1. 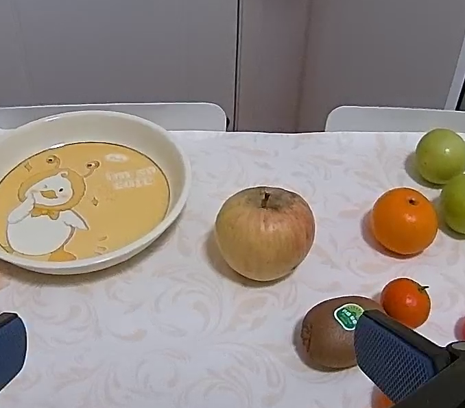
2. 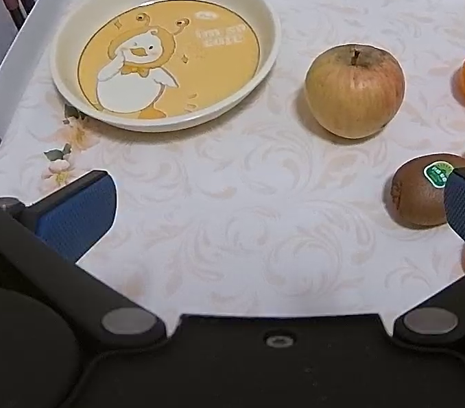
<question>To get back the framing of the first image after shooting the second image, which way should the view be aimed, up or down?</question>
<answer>up</answer>
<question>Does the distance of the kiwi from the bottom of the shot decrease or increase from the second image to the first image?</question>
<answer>decrease</answer>
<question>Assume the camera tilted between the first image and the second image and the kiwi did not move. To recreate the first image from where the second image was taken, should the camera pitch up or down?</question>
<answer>up</answer>
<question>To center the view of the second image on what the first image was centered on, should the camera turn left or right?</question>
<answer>right</answer>
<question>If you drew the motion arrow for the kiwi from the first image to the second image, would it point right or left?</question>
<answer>right</answer>
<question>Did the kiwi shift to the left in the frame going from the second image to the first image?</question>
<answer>yes</answer>
